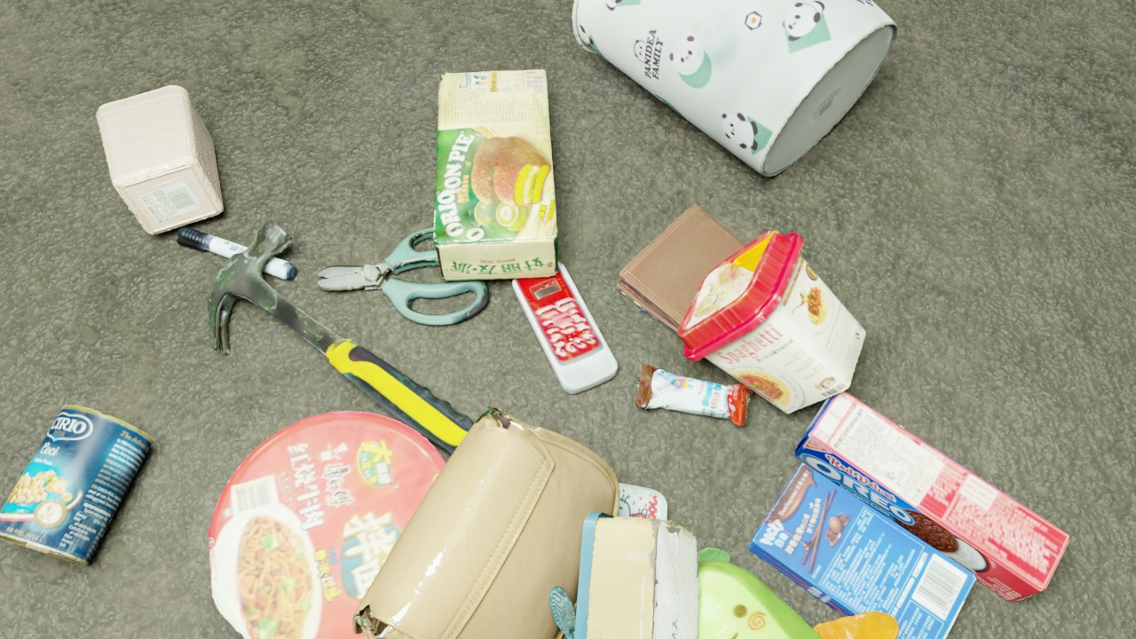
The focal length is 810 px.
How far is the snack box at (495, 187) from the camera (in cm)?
81.6
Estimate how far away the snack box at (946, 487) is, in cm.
67.2
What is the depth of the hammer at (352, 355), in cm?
73.3
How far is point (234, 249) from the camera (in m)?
0.797
